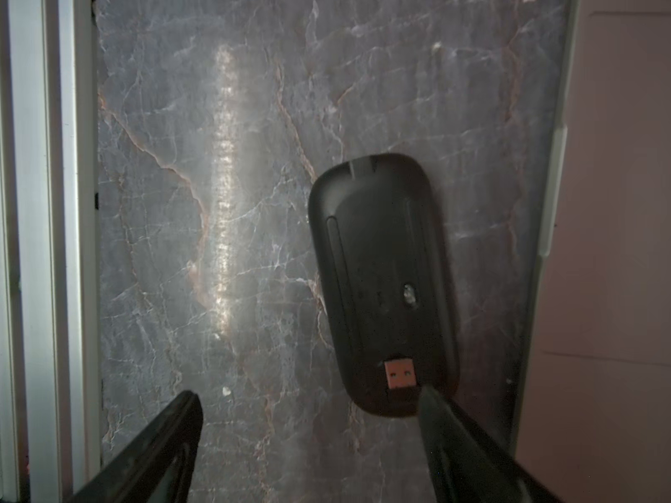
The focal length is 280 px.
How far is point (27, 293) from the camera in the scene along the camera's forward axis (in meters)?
0.15

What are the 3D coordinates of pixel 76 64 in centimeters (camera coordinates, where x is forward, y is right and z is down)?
(13.5, -13.9, -9.4)

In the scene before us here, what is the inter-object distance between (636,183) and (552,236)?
38 mm

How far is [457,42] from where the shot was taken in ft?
0.44

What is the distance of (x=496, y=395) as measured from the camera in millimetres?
154

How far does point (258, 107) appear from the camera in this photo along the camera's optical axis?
13.8cm

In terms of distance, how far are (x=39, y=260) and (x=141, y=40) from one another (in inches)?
5.09

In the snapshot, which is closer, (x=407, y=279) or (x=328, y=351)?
(x=407, y=279)

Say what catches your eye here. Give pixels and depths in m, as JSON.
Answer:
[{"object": "wireless mouse receiver", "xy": [399, 373], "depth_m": 0.132}, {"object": "black mouse", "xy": [379, 270], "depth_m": 0.124}]

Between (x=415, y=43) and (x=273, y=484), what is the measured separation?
22.9 cm

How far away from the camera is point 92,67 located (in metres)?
0.14

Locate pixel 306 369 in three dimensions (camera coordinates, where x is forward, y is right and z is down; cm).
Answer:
(15.3, -1.7, 6.0)

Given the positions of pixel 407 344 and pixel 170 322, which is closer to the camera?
pixel 407 344

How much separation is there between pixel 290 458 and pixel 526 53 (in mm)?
224

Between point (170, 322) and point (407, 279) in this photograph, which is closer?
point (407, 279)

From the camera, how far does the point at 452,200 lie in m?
0.14

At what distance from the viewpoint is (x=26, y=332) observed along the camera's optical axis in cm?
15.0

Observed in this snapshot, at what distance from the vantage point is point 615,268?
138 mm
